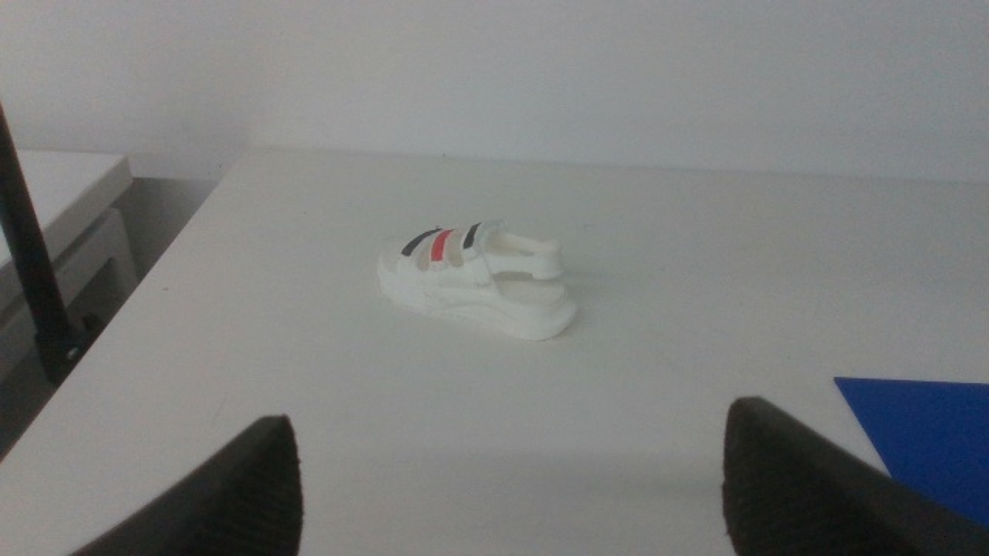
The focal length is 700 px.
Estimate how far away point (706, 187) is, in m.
0.604
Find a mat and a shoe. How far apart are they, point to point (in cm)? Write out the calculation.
Mat: at (926, 425), depth ≈ 35.1 cm
Shoe: at (476, 281), depth ≈ 39.7 cm
Gap across the image ≈ 23.8 cm
Depth gap = 39.7 - 35.1 = 4.6 cm
Straight-line distance = √(gap across the image² + depth gap²) = √(23.8² + 4.6²) = 24.2 cm
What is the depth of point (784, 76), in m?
0.595
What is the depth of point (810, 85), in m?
0.599
